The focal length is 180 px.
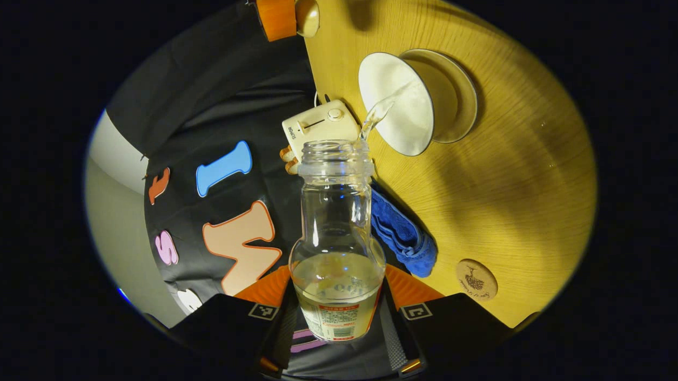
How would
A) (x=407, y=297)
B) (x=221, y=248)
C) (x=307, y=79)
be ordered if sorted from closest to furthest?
(x=407, y=297)
(x=221, y=248)
(x=307, y=79)

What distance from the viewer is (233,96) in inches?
19.42

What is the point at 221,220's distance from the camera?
45.0 cm

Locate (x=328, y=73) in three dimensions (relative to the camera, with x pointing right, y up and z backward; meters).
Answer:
(-0.027, 0.356, -0.360)

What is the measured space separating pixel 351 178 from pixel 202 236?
608 millimetres

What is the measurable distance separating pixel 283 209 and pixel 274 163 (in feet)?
0.563

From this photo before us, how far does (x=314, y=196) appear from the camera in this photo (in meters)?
0.088

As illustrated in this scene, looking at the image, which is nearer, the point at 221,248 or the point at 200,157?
the point at 221,248

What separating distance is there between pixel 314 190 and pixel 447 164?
0.176 metres

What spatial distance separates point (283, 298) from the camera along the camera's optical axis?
0.081 metres

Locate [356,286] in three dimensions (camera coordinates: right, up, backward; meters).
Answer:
(0.010, -0.061, -0.082)

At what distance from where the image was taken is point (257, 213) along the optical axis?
46.1 centimetres

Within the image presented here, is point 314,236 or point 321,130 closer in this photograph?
point 314,236

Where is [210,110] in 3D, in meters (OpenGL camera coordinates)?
(-0.544, 0.390, -0.503)

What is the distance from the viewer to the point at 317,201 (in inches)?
3.46

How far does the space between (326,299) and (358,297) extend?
0.72 inches

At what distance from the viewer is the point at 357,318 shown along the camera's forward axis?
0.084 metres

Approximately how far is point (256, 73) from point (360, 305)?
772mm

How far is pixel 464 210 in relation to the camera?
175mm

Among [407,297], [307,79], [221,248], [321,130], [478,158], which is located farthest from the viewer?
[307,79]

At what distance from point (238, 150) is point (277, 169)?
0.647 feet

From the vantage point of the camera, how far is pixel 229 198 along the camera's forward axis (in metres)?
0.477

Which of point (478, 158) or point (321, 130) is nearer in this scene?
point (478, 158)
